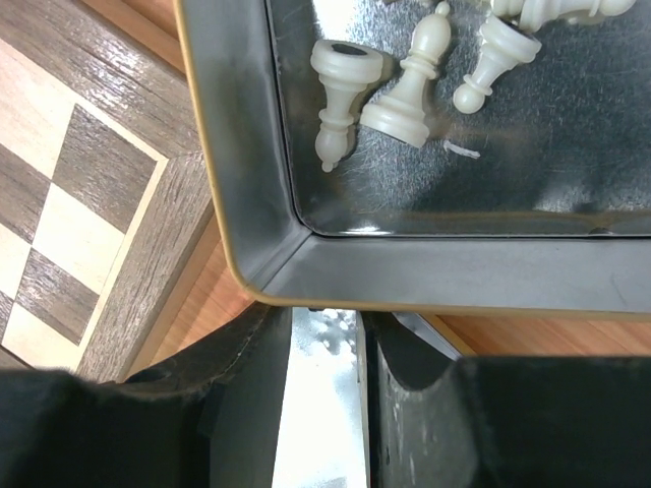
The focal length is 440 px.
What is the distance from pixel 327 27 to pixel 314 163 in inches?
1.59

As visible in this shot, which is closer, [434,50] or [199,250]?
[434,50]

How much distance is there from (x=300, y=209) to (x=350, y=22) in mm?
60

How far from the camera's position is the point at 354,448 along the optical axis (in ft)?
0.609

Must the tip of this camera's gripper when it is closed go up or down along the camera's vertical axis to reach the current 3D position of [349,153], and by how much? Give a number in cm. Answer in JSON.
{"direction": "up", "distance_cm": 4.6}

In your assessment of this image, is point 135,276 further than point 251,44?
Yes

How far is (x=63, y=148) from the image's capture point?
0.463 feet

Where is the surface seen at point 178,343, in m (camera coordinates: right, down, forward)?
(-0.064, 0.044, 0.194)

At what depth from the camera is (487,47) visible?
109 mm

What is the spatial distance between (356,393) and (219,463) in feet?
0.385

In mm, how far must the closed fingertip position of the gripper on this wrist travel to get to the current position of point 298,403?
60

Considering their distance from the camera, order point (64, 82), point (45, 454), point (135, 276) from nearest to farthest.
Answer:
point (45, 454), point (64, 82), point (135, 276)

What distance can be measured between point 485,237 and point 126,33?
0.122 meters

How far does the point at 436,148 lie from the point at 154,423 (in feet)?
0.362

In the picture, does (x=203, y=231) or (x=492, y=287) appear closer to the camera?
(x=492, y=287)

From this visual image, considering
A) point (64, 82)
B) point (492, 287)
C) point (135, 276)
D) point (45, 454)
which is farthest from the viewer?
point (135, 276)

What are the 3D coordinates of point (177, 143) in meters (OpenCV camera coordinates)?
(-0.043, -0.029, 0.129)

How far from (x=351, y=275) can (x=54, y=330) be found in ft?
0.417

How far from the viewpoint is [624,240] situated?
0.123 meters

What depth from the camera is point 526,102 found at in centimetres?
12.1

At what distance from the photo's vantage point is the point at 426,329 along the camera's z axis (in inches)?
6.09

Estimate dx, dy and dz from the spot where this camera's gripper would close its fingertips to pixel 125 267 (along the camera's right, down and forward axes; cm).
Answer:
(-6.8, -0.9, 0.2)

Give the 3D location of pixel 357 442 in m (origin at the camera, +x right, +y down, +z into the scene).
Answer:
(0.014, 0.084, 0.184)

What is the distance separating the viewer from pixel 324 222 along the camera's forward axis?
15.0 centimetres

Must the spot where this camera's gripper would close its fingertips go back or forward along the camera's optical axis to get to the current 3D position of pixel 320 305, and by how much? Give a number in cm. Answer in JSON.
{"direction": "back", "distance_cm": 3.6}

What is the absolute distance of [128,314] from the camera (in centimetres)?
16.0

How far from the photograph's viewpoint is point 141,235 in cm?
14.5
